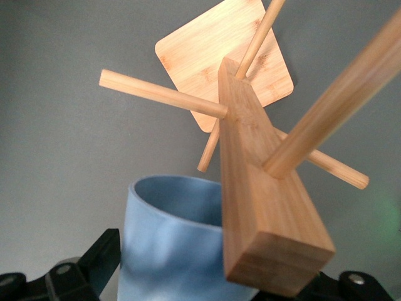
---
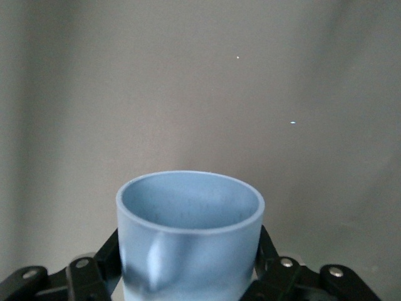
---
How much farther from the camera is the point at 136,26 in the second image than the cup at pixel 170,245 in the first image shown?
12.6 in
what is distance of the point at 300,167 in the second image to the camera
19.5 in
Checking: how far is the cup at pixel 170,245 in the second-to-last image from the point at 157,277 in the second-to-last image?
0.8 in
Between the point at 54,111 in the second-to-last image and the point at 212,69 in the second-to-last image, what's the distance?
11.5 in
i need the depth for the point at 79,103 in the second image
19.6 in
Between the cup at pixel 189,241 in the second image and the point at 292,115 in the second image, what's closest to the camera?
the cup at pixel 189,241 in the second image
